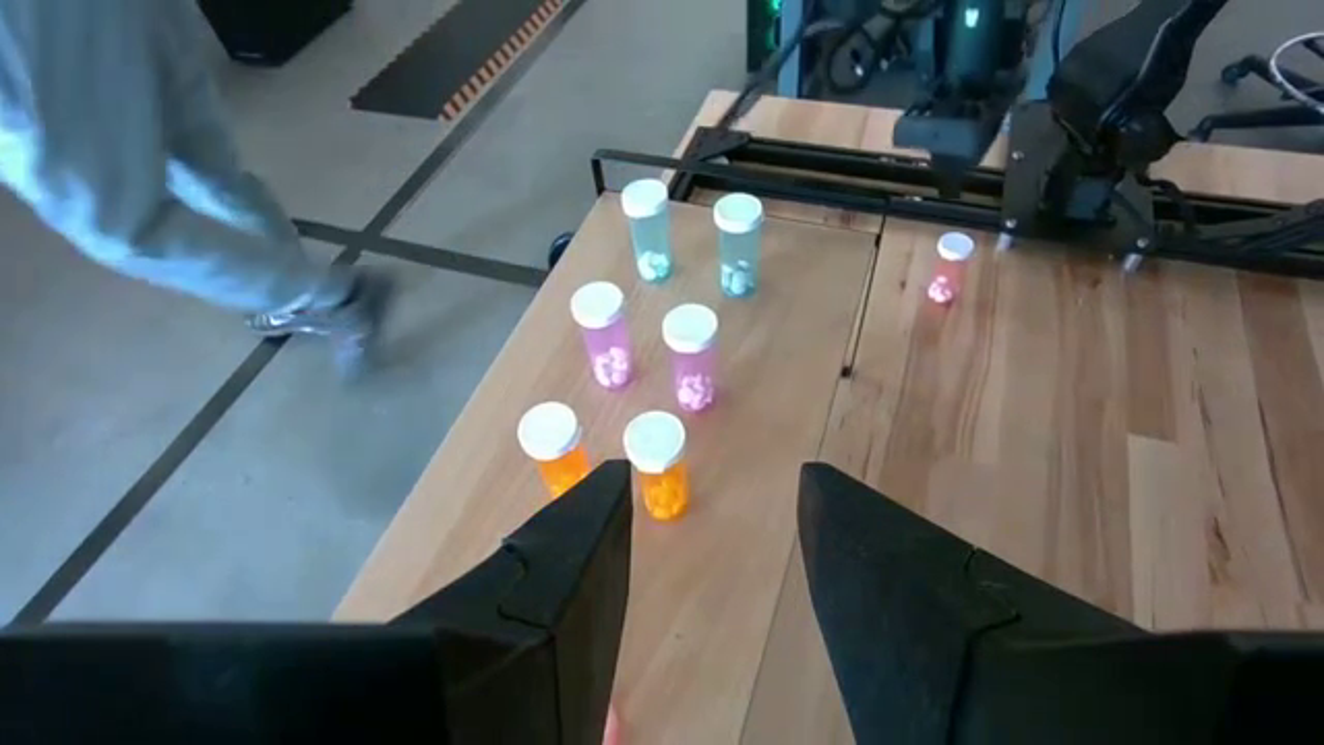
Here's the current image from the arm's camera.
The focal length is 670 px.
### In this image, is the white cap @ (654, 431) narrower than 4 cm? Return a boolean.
True

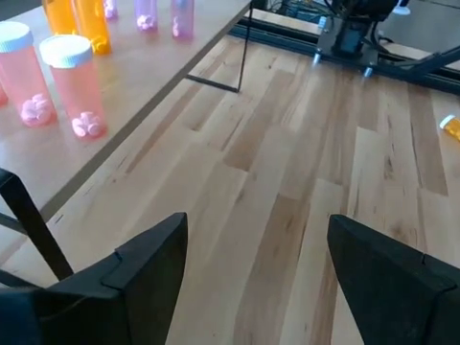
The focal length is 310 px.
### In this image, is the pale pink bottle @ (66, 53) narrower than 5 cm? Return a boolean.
True

